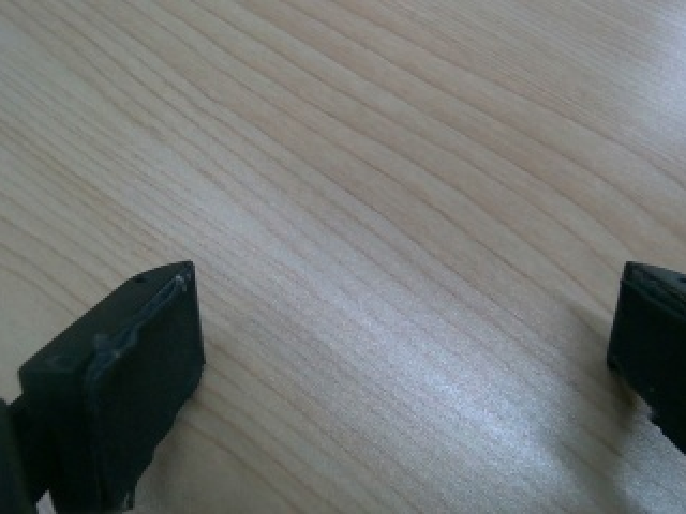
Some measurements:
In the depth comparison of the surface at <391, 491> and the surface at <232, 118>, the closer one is the surface at <391, 491>.
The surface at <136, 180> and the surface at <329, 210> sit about 5 centimeters from each other.
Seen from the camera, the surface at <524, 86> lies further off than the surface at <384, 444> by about 4 centimeters.
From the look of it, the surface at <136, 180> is 13 centimeters from the camera.
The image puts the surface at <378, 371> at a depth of 10 centimeters.
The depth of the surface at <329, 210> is 12 centimeters.
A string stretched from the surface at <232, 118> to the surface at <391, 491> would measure 10 centimeters.
